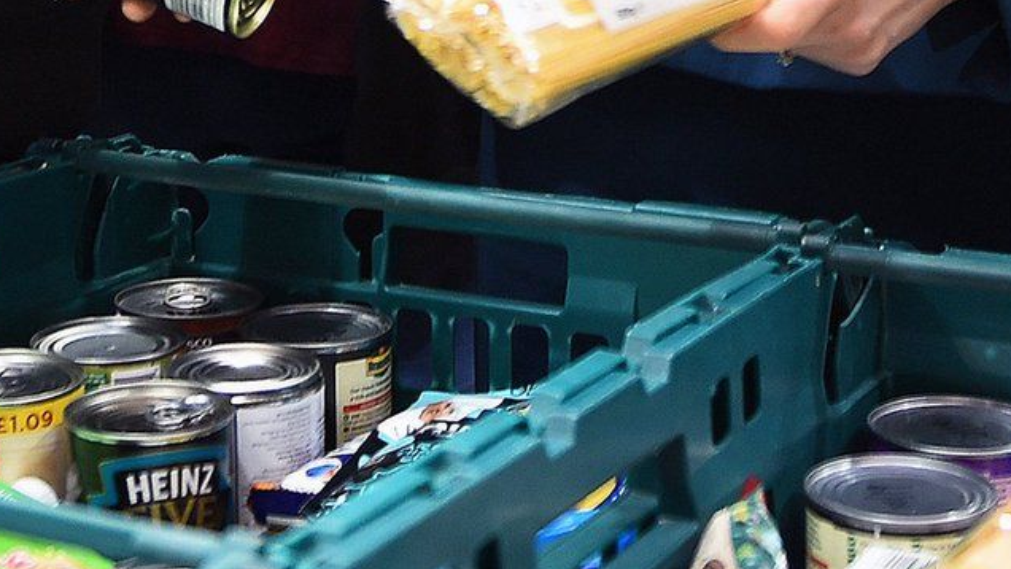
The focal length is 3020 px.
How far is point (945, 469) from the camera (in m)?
1.355
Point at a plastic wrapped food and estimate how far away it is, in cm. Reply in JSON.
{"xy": [587, 0], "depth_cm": 127.4}
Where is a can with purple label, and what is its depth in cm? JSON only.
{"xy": [965, 434], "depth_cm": 141.7}
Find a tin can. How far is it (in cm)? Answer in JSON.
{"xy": [889, 507], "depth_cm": 133.6}
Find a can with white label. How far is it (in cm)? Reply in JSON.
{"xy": [264, 409], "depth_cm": 145.5}
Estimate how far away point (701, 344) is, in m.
1.308
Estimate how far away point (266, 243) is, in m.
1.667
